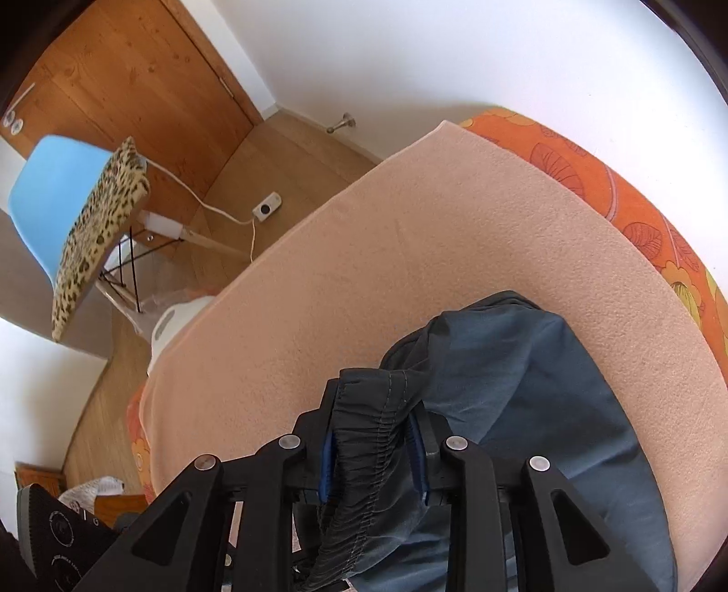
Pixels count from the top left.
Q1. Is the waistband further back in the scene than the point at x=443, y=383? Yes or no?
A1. No

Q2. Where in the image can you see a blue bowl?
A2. Not in view

